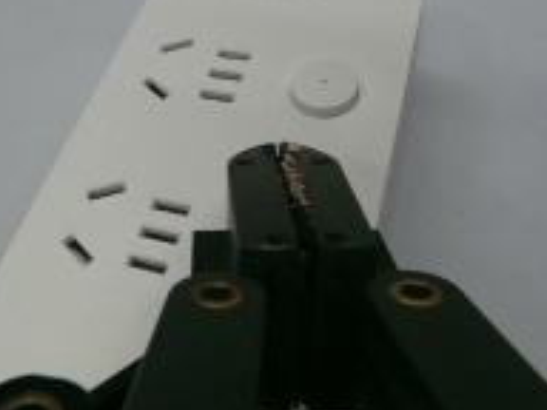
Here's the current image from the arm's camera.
How much farther away does the spot at pixel (517, 103) sit than the spot at pixel (508, 317) (centimeters)? No need to be exact. -> 3 cm
Estimate the camera's range to the strip located at (192, 115). In centimeters, please. No need to be exact. -> 13 cm
Depth estimate for the round button located at (323, 89), please. In centimeters, please. No need to be exact. -> 13 cm
Need the closer of the spot at pixel (326, 118) and the spot at pixel (44, 337) to the camera. -> The spot at pixel (44, 337)
How much distance separates the camera from the spot at pixel (294, 44) (centimeters)? No need to be exact. -> 14 cm
How far into the scene is the spot at pixel (178, 112), counting from the camera (centimeters)? No need to be exact. -> 13 cm
